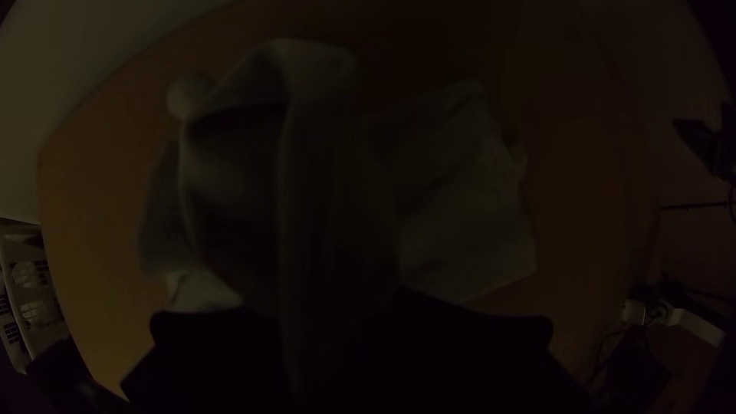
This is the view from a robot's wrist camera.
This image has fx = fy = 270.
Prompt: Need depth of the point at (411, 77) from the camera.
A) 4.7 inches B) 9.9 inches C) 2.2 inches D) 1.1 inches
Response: B

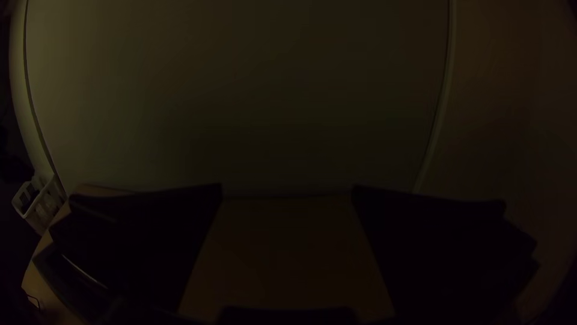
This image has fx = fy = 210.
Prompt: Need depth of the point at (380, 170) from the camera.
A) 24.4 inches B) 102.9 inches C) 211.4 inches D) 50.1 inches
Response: A

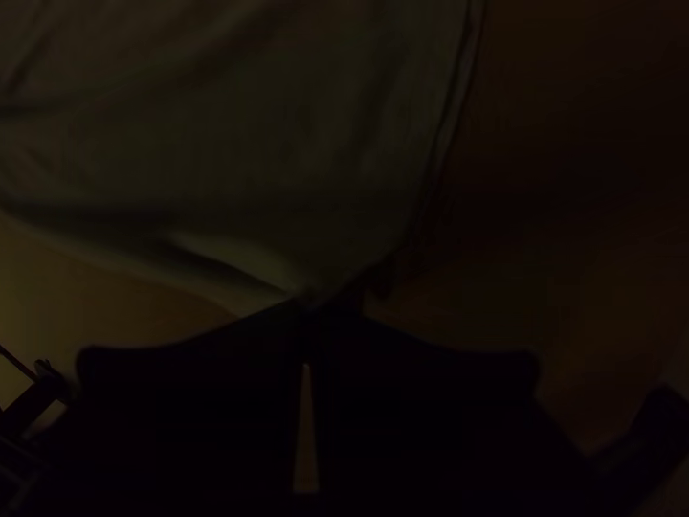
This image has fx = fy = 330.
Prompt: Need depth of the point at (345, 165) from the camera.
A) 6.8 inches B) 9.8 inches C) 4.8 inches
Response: C

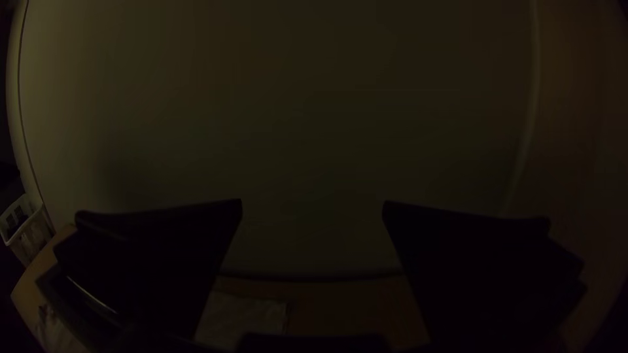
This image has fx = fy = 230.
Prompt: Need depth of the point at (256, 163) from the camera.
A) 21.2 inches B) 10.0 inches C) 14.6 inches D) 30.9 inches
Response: C

